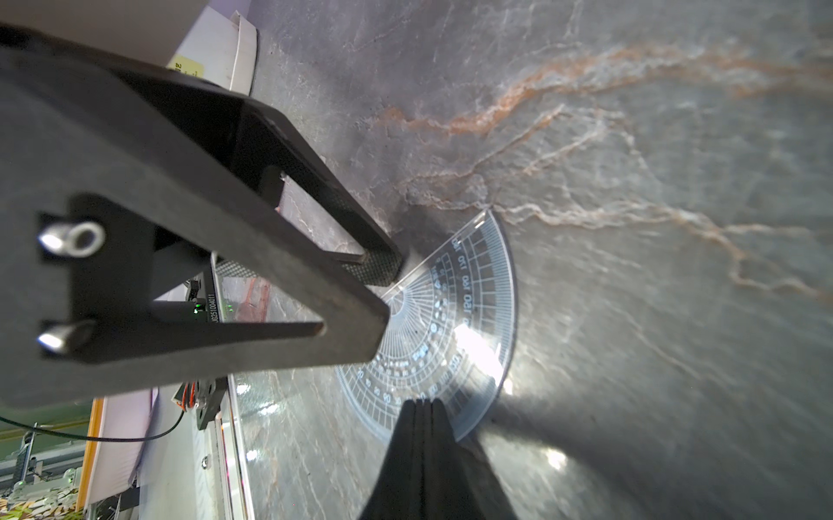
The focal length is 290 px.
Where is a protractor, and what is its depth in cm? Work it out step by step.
Location: (444, 354)
Opposite edges: (381, 438), (505, 239)
Size in pixels = √((505 - 381)² + (438 - 239)²) = 234 px
True size ≈ 9.0 cm
Distance = focal length · true size / size in pixels = 290 · 9.0 / 234 = 11.2 cm
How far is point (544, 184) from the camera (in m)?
0.086
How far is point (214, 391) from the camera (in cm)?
27.0
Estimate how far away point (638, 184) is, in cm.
7.0
